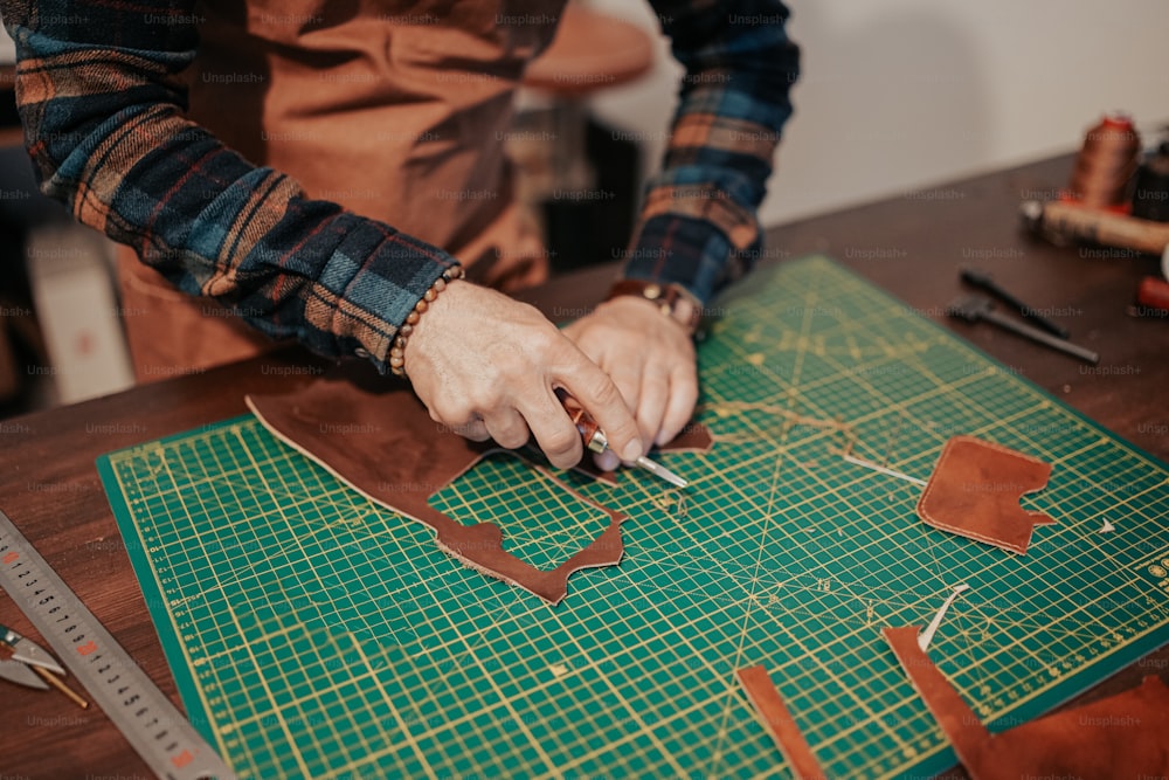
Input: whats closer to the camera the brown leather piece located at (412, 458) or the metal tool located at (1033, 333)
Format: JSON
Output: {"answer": "brown leather piece"}
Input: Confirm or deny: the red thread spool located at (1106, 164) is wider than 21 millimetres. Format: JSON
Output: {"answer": true}
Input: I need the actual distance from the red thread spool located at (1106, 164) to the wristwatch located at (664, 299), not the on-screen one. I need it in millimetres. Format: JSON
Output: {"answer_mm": 404}
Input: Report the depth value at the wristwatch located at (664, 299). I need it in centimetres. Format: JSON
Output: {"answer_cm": 83.7}
